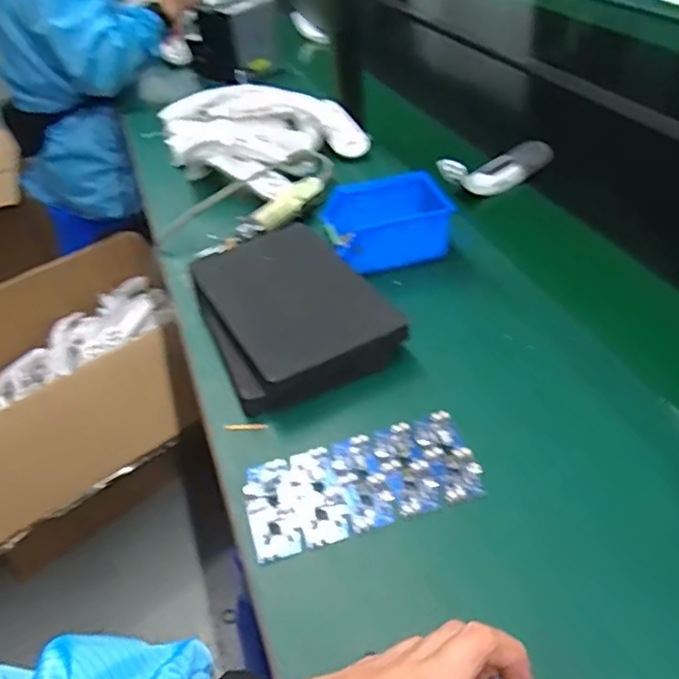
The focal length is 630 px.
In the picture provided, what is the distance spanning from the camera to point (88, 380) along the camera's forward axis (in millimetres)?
1205

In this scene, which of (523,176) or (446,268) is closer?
(446,268)

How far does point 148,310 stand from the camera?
1.46 m

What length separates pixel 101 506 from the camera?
1.48m

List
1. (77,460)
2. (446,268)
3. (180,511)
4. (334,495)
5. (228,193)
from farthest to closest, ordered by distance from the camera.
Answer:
(180,511) → (77,460) → (228,193) → (446,268) → (334,495)

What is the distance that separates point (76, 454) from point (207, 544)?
0.42 m

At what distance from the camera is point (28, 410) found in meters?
1.16

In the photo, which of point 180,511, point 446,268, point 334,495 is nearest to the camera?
point 334,495

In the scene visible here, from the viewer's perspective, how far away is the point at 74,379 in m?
1.20

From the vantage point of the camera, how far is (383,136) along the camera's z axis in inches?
44.80

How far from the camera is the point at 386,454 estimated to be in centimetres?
54.2

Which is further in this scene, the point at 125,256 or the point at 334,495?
the point at 125,256

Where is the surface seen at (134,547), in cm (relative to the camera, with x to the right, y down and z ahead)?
(-48.2, 48.8, 147.3)

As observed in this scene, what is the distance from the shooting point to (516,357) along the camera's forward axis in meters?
0.64

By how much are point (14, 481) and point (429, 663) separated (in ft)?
3.37

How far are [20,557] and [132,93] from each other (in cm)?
107.3

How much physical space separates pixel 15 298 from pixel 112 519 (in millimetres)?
577

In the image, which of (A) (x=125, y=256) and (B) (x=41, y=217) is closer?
(A) (x=125, y=256)

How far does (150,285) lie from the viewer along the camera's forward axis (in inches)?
64.23

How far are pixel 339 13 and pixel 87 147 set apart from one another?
2.704ft

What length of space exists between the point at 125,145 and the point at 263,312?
3.262 feet

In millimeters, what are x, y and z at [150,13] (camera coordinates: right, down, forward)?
(-379, -654, 1259)

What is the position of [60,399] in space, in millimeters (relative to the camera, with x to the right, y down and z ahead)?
(-526, 112, 1184)
